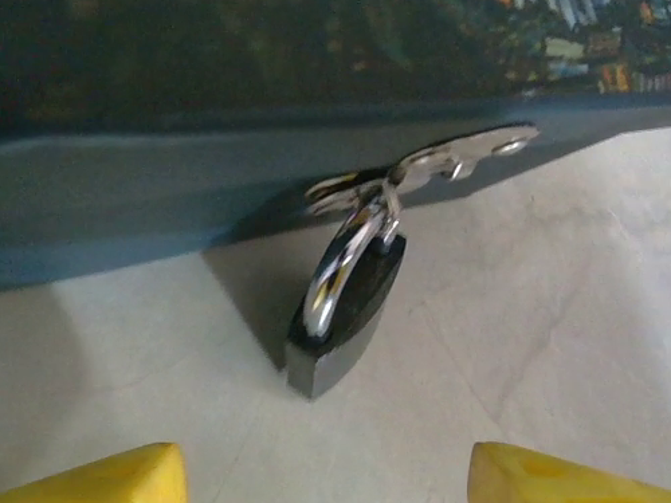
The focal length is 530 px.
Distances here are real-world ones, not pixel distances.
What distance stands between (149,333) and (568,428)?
0.137 meters

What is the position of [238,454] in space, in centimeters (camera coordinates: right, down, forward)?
(-2.0, 4.2, 10.7)

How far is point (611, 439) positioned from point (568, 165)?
0.100 m

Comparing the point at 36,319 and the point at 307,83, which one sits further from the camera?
the point at 36,319

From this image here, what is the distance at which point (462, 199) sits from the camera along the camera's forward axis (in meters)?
0.163

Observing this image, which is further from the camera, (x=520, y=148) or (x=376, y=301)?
(x=376, y=301)

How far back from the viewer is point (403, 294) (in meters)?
0.142

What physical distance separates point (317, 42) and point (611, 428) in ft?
0.614

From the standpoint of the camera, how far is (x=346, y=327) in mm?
93

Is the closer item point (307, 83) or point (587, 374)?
point (307, 83)

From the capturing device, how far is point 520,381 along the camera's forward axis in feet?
0.526

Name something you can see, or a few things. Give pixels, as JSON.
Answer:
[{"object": "blue starry-night tin", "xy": [171, 179]}, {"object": "small dark grey padlock", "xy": [344, 314]}]

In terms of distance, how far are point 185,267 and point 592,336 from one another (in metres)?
0.147

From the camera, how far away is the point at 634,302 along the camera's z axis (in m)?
0.208

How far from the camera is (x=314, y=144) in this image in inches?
1.93

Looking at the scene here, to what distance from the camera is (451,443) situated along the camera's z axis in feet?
0.459

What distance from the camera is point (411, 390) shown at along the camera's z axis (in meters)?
0.136

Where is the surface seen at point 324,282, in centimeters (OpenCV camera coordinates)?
(-0.2, 0.5, 8.2)
